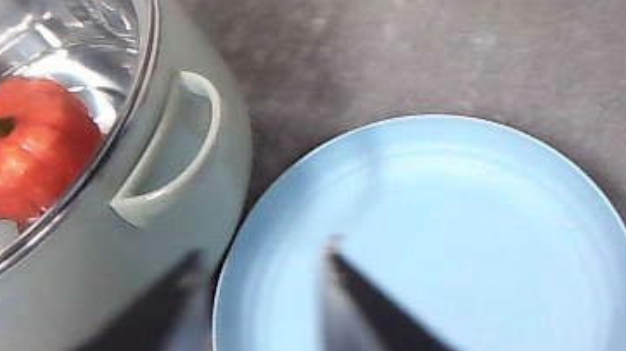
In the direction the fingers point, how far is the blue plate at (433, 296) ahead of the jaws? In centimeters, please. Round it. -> The blue plate at (433, 296) is 21 cm ahead.
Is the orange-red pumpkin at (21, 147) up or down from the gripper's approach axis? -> The gripper should go down.
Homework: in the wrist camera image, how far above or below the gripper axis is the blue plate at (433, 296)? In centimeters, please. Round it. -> Nudge it 15 cm down.
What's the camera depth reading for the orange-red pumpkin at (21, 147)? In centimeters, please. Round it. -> Depth: 40 cm.
